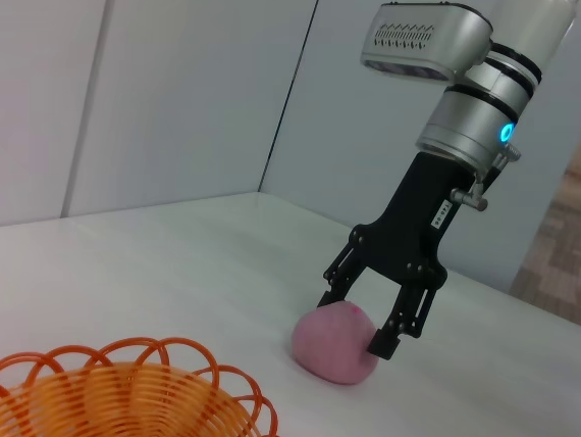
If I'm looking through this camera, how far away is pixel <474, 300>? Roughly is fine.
Depth: 77 cm.
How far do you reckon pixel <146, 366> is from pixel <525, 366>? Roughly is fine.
41 cm
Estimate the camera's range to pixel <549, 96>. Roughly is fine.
The camera is 84 cm from pixel <549, 96>.
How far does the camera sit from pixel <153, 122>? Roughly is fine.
67 cm or so.
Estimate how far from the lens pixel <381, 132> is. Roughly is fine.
Roughly 92 cm from the viewpoint.
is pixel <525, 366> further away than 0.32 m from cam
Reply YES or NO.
YES
